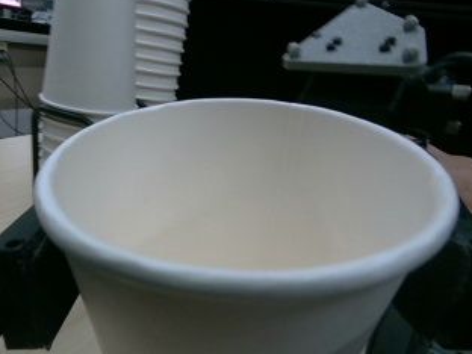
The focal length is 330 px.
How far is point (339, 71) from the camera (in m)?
0.14
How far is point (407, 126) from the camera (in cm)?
14.6
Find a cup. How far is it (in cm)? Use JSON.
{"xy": [241, 241], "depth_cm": 12.5}
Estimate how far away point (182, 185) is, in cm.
11.4
